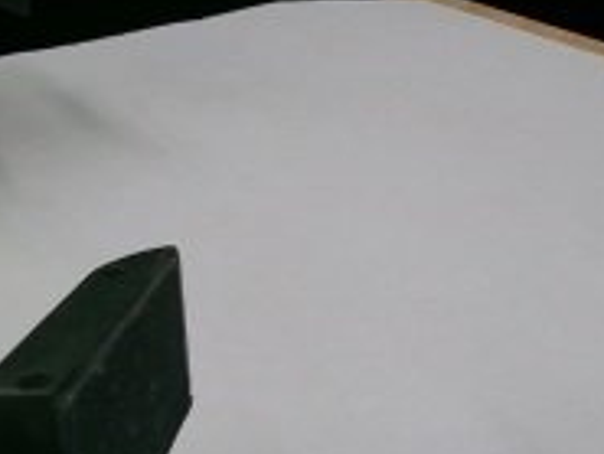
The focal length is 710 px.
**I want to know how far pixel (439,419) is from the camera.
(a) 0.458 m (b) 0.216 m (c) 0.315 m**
b

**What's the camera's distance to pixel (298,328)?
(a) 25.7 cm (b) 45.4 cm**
a

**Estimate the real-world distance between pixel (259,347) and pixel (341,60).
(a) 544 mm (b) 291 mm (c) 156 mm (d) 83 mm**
b

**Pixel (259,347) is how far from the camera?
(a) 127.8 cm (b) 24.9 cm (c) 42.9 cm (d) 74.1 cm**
b

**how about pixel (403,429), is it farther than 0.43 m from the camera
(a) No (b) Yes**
a

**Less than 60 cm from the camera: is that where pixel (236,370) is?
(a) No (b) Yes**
b

